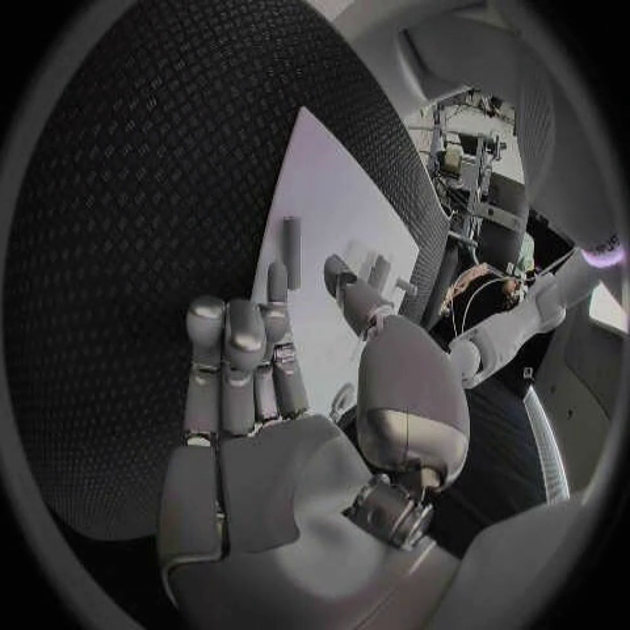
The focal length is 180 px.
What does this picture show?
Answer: A grey robotic hand reaches over a white board with small grey pieces on it, set on a dark textured surface, with another robot arm and some equipment in the background.
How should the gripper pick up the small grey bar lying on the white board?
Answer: Pinch it gently by its long sides between the thumb and a finger, then lift it straight up.
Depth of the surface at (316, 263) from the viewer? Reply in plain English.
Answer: The surface at (316, 263) has a depth from the camera of 0.185 m.
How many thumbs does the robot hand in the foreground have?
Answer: It has one thumb.
